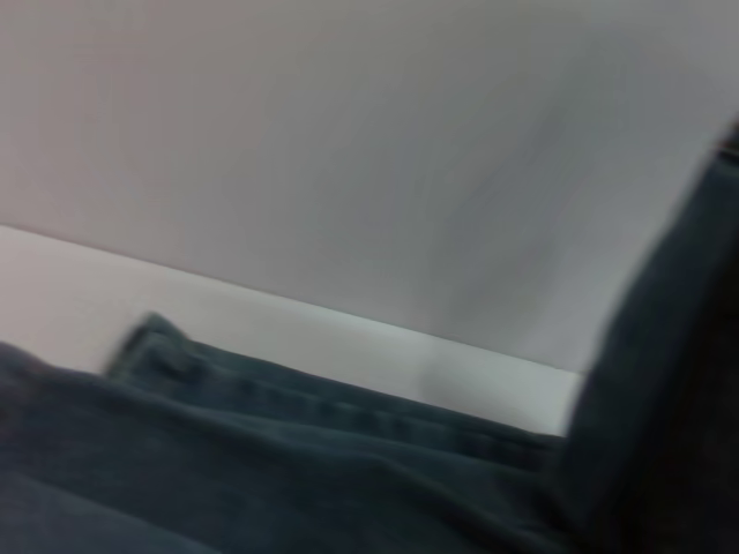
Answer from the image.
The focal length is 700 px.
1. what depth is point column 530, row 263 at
About 13.4 inches from the camera.
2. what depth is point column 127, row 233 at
About 12.2 inches from the camera.
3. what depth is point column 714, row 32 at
About 10.8 inches from the camera.
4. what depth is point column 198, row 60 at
About 10.3 inches from the camera.
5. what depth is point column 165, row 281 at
About 12.4 inches from the camera.
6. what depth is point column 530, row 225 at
About 12.9 inches from the camera.
